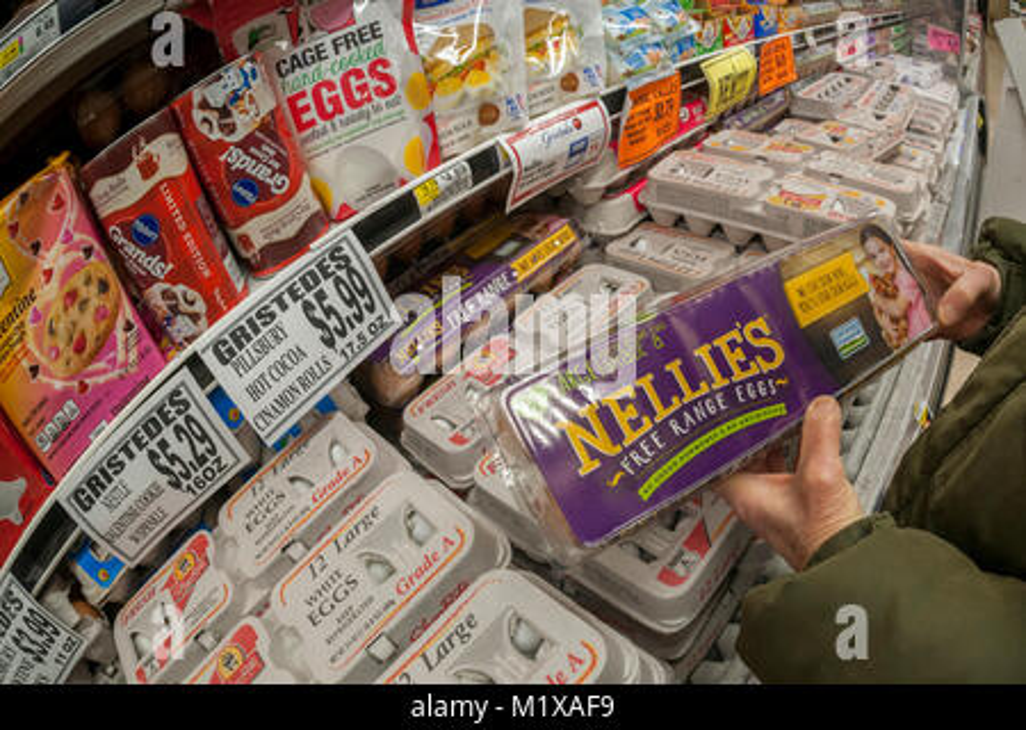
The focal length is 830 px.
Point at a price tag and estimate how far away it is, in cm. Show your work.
Position in the image: (302, 336)
Endpoints: (238, 404), (370, 261)
Span in pixels = √((370 − 238)² + (404 − 261)²) = 195 px
Real span ≈ 14.0 cm
Distance from the camera = focal length × real span / span in pixels = 830 × 14.0 / 195 = 59.6 cm
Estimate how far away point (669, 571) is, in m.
0.599
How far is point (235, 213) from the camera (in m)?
0.602
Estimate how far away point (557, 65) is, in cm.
80.5
